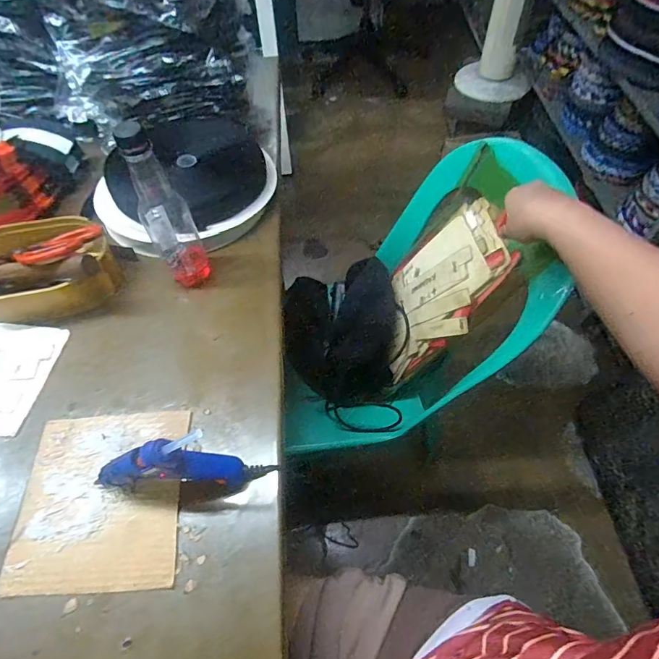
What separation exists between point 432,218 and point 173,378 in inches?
19.81

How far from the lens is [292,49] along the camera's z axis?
2.05 metres

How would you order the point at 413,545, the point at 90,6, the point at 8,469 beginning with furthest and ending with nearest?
the point at 413,545 > the point at 90,6 > the point at 8,469

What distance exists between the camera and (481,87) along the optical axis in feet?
4.87

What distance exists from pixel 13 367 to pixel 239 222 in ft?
1.08

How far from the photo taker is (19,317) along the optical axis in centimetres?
51.7

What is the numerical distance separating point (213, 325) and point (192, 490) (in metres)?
0.20

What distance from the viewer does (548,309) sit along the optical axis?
50.3 centimetres

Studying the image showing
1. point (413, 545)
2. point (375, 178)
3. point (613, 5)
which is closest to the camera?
point (413, 545)

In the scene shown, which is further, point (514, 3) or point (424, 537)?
point (514, 3)

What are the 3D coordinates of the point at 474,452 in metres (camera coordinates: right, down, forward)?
(0.402, 0.346, 1.143)

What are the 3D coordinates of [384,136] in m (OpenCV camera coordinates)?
(0.232, -0.815, 1.854)

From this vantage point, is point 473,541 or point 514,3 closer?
point 473,541

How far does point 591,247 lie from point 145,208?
0.46m

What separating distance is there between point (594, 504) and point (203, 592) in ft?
3.55

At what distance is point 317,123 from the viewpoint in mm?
2034

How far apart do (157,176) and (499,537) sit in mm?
1066

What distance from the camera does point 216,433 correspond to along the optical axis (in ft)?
1.45

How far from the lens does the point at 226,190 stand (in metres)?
0.62

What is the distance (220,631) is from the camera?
1.131 feet

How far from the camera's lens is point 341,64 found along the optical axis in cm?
197.8

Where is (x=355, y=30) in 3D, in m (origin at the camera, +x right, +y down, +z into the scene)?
(0.111, -1.289, 1.922)

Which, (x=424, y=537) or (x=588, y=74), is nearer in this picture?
(x=424, y=537)
